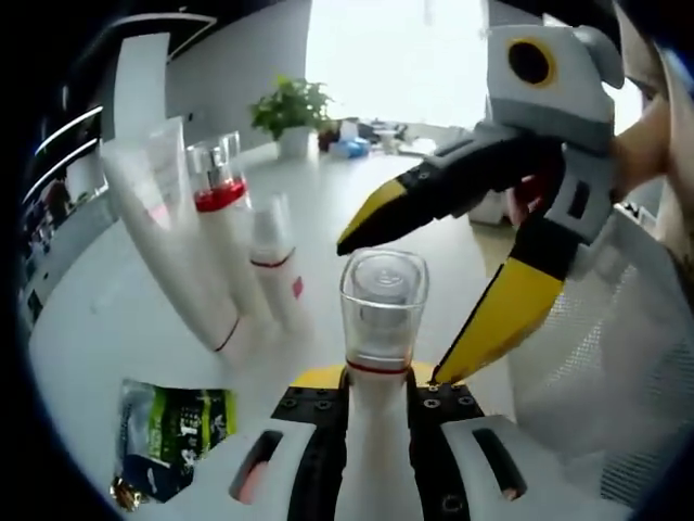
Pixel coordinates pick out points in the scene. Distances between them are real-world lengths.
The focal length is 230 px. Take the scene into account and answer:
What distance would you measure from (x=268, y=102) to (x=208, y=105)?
223.8cm

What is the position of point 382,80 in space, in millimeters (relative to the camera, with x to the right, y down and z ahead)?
(120, -1733, 1623)

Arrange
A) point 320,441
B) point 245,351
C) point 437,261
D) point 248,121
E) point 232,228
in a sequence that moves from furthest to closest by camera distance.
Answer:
point 248,121
point 437,261
point 245,351
point 232,228
point 320,441

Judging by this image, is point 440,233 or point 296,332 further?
point 440,233

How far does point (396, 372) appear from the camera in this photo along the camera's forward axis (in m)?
0.090

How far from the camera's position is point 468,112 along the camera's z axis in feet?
5.435

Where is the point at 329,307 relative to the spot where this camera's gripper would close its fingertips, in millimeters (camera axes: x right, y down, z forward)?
(-36, -11, 94)

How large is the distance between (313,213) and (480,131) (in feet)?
1.056

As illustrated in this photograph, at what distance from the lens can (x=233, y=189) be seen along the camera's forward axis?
132 millimetres

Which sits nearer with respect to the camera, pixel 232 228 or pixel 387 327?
pixel 387 327

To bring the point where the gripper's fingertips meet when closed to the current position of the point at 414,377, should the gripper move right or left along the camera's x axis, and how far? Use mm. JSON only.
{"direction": "right", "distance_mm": 23}

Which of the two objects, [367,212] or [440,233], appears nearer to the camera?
[367,212]

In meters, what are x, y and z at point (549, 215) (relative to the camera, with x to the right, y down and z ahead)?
(0.063, -0.018, 0.061)

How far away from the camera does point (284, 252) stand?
0.142m

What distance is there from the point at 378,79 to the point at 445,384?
2361mm

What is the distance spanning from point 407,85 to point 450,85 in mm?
411

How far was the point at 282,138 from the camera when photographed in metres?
0.738

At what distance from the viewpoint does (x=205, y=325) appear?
0.399 ft

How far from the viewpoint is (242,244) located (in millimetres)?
144

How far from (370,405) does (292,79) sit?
1.061 meters

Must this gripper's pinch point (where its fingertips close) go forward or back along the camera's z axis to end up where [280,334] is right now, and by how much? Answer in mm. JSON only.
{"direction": "forward", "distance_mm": 65}

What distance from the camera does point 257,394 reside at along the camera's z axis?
0.143 metres

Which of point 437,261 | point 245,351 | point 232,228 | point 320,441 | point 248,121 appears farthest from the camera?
point 248,121

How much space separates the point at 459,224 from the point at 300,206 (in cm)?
28.8

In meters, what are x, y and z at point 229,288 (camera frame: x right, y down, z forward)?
(-0.108, 0.016, 0.153)

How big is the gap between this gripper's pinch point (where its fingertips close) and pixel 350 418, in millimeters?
57

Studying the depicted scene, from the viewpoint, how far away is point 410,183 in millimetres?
112
